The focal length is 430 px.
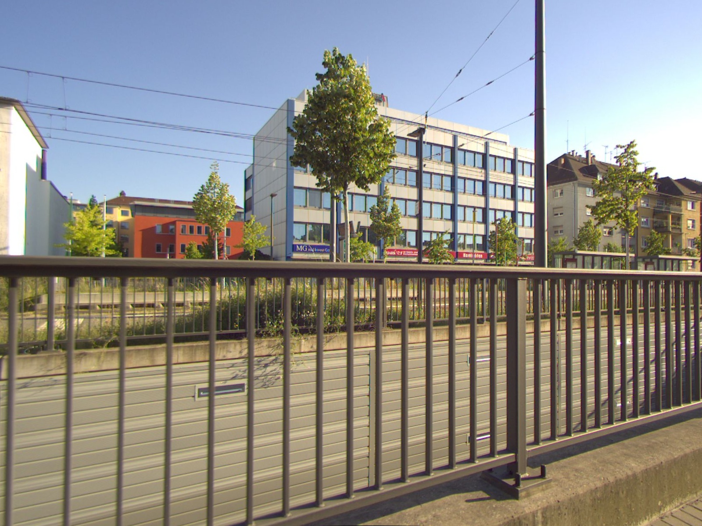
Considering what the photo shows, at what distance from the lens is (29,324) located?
312 inches

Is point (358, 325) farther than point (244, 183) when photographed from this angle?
No

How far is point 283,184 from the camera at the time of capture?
42743 millimetres

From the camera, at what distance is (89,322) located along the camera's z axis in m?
8.10

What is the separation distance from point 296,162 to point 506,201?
171 feet

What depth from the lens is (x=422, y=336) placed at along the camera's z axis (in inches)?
318

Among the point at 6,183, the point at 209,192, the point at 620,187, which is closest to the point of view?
the point at 620,187

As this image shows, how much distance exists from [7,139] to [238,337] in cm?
3659

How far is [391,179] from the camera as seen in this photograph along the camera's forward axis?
47.8m

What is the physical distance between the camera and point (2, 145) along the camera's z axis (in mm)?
32944

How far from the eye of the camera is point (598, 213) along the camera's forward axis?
1351 cm

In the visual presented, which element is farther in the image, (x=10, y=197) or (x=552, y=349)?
(x=10, y=197)

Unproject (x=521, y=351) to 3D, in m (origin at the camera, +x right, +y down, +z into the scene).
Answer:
(3.72, 1.86, 9.23)

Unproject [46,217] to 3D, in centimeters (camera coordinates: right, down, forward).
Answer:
(-2947, -429, 4365)

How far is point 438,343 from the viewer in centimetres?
822

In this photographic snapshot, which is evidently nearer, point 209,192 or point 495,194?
point 209,192

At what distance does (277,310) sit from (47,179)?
47.0m

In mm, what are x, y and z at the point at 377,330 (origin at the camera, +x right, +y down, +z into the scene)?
(462, 1151, 7593)

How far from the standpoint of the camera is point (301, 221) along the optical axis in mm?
44221

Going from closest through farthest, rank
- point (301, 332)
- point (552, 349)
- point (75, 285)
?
point (301, 332) < point (552, 349) < point (75, 285)

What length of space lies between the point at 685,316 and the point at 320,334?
5.15m

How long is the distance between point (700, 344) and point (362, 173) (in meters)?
6.10

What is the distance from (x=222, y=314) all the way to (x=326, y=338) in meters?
1.80
